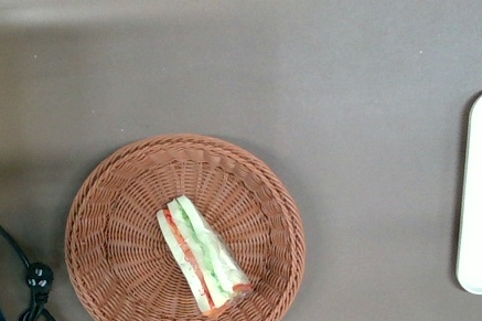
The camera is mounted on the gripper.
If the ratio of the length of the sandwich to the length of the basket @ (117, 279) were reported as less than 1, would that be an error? no
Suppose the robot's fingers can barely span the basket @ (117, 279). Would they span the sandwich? yes
